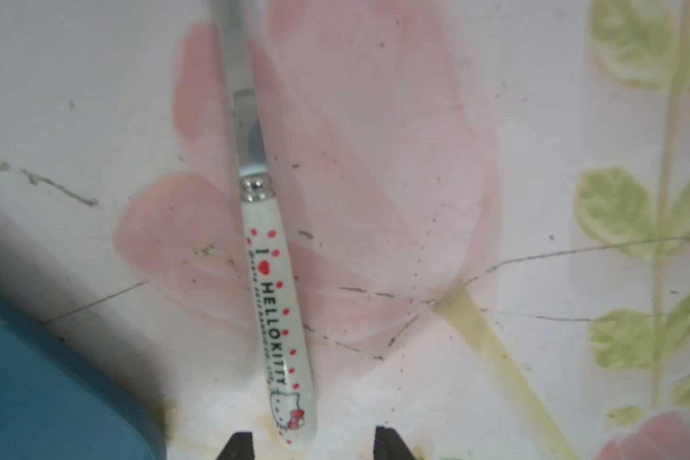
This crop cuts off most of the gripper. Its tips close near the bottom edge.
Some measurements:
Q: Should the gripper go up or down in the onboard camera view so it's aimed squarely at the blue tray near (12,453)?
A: Down
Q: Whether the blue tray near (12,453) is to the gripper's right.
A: No
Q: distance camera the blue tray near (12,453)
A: 11.4 cm
